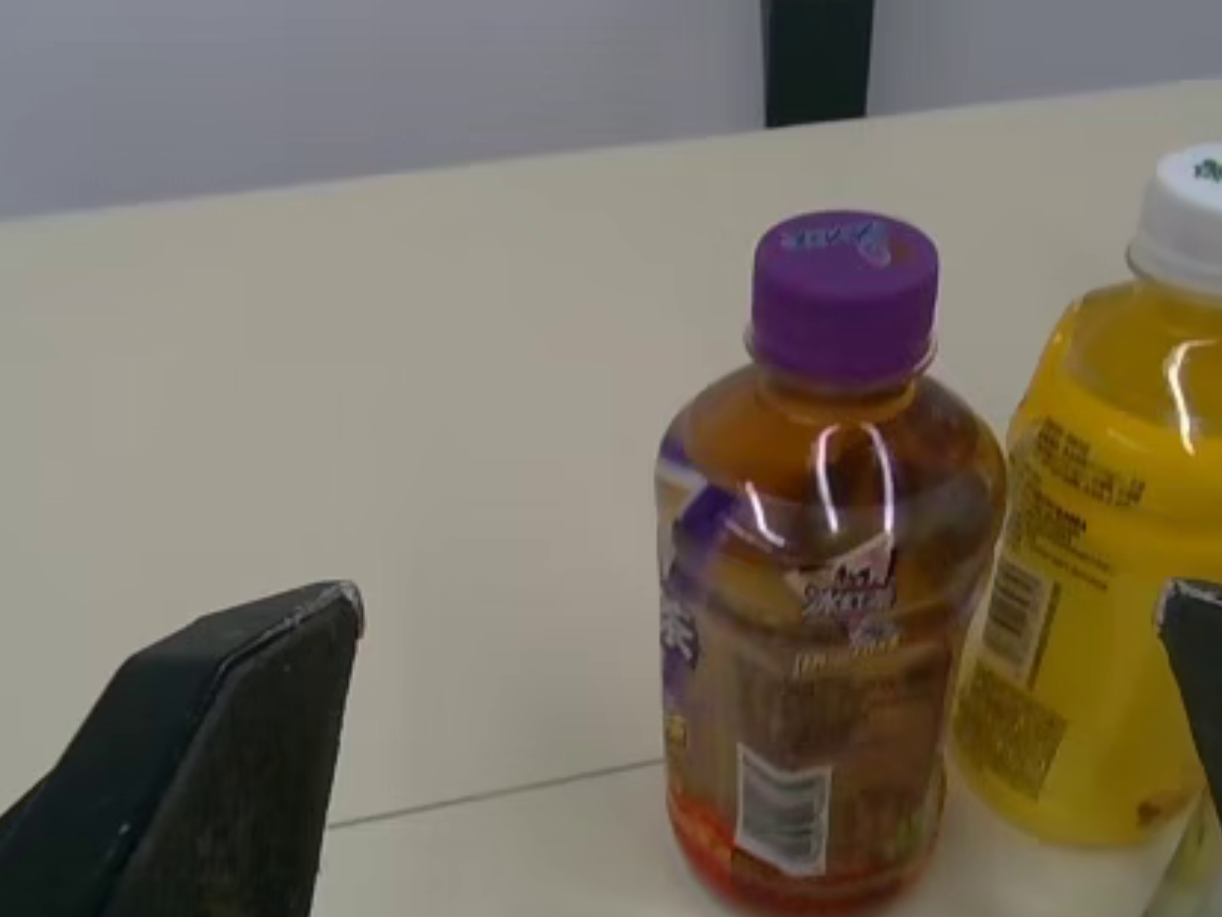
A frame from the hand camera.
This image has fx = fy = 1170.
1. How much jaw opening does the purple cap at (841, 276) require?
A. 11.9 centimetres B. 5.8 centimetres C. 24.3 centimetres D. 2.8 centimetres
D. 2.8 centimetres
2. distance camera the purple cap at (841, 276)
A. 9.9 centimetres B. 18.0 centimetres C. 32.8 centimetres
B. 18.0 centimetres
3. What is the depth value of the yellow bottle at (1182, 430)?
A. 38.0 centimetres B. 20.2 centimetres
B. 20.2 centimetres
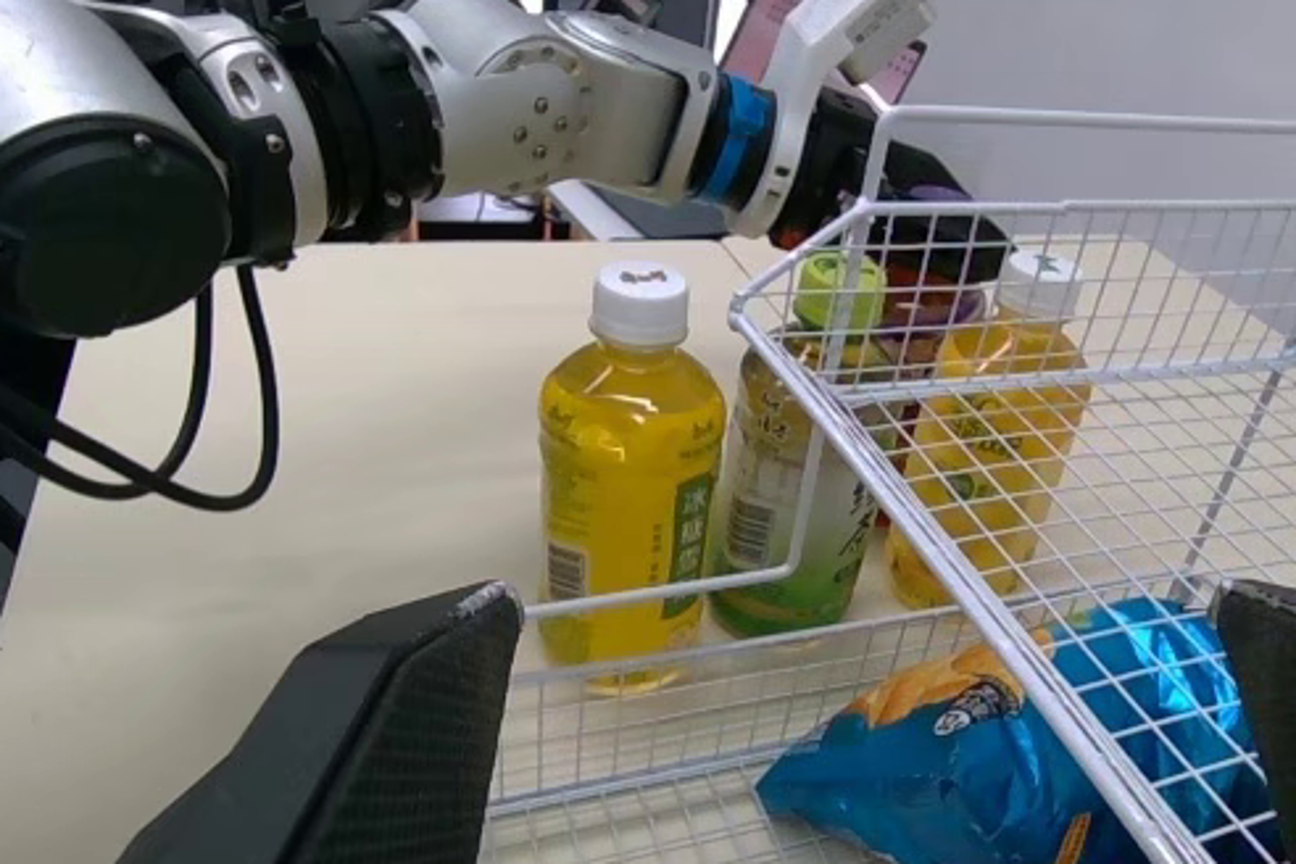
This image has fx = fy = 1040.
4. How much jaw opening does the white cap at (641, 301) require?
A. 3.0 centimetres B. 0.7 centimetres C. 6.0 centimetres D. 1.5 centimetres
A. 3.0 centimetres
5. distance camera the white cap at (641, 301)
A. 33.1 centimetres B. 49.2 centimetres
A. 33.1 centimetres
6. What is the depth value of the yellow bottle at (986, 462)?
A. 17.5 centimetres B. 63.2 centimetres C. 26.9 centimetres D. 41.2 centimetres
D. 41.2 centimetres
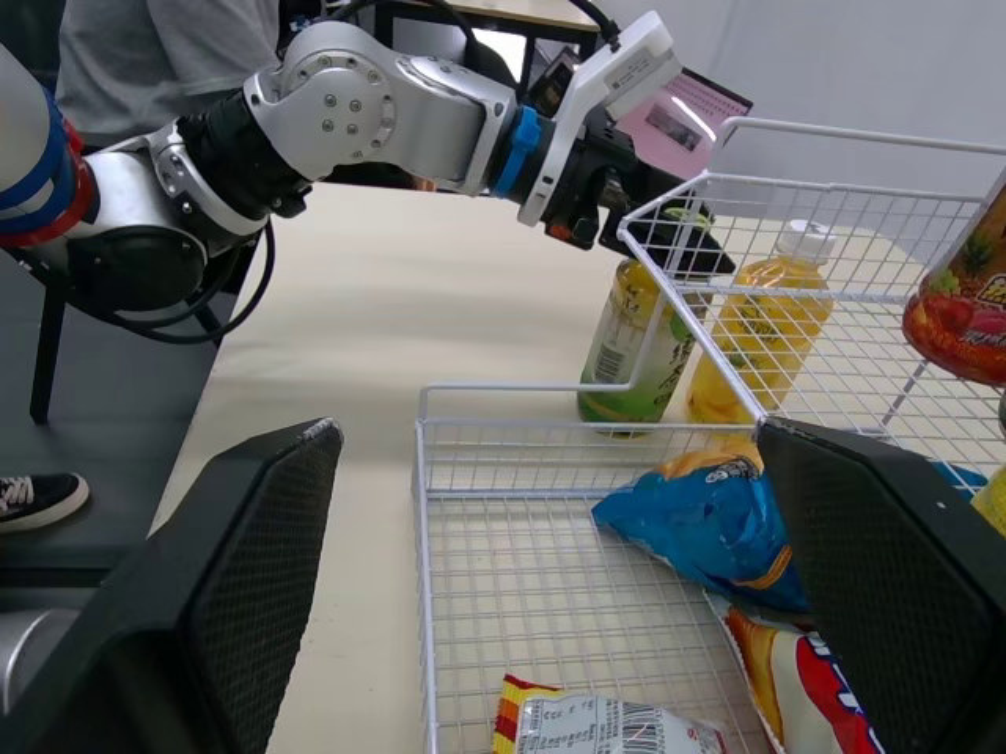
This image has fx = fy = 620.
7. distance camera the white cap at (805, 239)
A. 162.6 centimetres B. 77.5 centimetres C. 37.0 centimetres D. 17.6 centimetres
C. 37.0 centimetres
8. What is the depth value of the yellow bottle at (766, 330)?
A. 78.7 centimetres B. 39.7 centimetres C. 156.1 centimetres D. 20.0 centimetres
B. 39.7 centimetres
